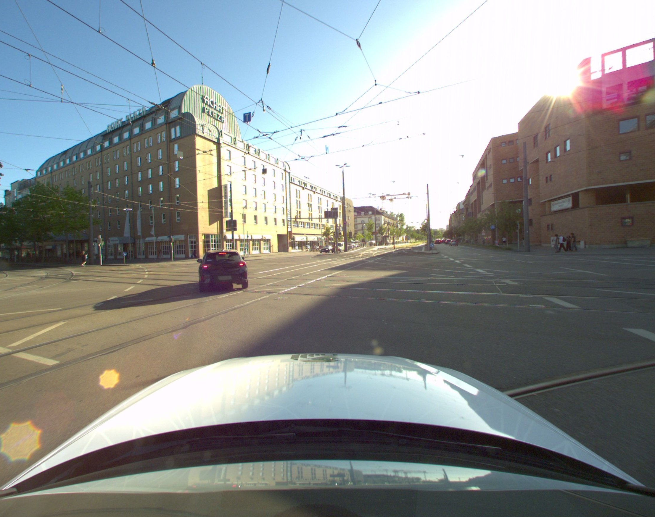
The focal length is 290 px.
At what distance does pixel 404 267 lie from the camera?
15.6 meters

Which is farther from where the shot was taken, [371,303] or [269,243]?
[269,243]

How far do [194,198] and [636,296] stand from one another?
46575mm

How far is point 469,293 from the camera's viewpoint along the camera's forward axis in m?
8.01

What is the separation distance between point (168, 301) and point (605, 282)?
508 inches

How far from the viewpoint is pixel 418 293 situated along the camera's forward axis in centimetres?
816

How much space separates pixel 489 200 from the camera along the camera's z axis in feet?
218

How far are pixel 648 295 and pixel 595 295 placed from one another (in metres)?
0.97

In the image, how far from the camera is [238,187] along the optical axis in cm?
5178

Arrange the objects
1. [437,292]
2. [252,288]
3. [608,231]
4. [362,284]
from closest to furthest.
[437,292] → [252,288] → [362,284] → [608,231]

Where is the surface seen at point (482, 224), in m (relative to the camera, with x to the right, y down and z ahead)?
(30.12, -6.68, 58.16)

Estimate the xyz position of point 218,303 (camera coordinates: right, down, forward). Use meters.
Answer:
(-2.77, 1.11, 7.13)

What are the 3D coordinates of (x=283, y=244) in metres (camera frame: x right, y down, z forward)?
(-11.22, -3.58, 70.48)

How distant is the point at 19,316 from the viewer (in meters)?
5.91

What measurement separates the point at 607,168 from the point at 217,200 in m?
50.1

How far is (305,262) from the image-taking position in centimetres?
2104

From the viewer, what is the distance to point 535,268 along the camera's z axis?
13.5 m

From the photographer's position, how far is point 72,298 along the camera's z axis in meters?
7.96

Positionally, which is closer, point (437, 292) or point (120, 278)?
point (437, 292)

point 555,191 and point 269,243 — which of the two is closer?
point 555,191

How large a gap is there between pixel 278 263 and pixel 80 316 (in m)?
14.5

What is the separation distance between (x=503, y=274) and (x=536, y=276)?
43.9 inches

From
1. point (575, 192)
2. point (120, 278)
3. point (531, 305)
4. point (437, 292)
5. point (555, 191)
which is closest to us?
point (531, 305)
